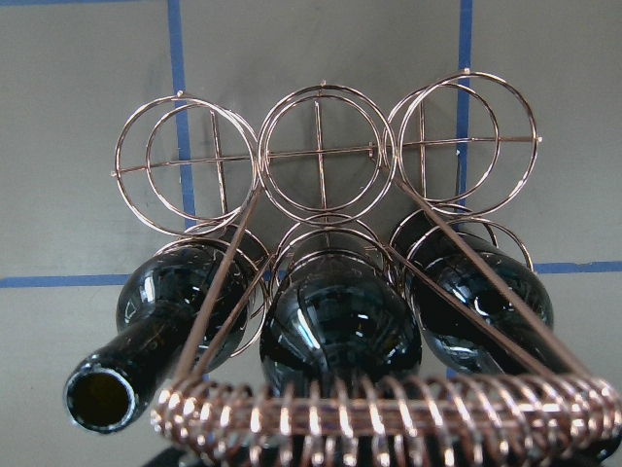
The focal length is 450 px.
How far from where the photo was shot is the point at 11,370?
1.410ft

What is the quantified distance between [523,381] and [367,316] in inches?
3.36

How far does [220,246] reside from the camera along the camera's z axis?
27.6 cm

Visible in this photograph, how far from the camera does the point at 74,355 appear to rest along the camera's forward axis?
0.427 meters

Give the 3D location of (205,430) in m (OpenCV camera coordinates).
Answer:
(-0.021, 0.038, 0.086)

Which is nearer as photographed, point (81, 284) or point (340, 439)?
point (340, 439)

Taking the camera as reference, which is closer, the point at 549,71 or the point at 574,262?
the point at 549,71

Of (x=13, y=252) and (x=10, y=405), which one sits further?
(x=10, y=405)

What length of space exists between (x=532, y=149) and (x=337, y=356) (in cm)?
30.5

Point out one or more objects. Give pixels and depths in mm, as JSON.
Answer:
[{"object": "coil-wrapped top bar", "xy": [390, 418], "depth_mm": 91}]

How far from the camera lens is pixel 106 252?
405mm

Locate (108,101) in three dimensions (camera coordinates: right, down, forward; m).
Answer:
(-0.175, -0.108, 0.377)

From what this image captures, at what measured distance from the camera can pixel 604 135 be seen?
387 mm

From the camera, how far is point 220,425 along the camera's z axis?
0.085 metres

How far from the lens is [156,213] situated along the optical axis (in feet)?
1.305

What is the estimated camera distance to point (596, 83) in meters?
0.377

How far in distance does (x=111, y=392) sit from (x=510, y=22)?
0.386m

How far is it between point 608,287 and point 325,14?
354mm
